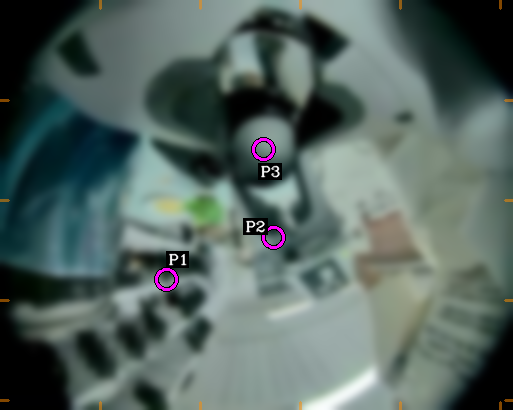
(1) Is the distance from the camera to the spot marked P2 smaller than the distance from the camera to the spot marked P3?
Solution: no
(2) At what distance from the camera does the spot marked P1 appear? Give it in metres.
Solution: 0.759m
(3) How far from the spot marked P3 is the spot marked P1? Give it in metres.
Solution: 1.183m
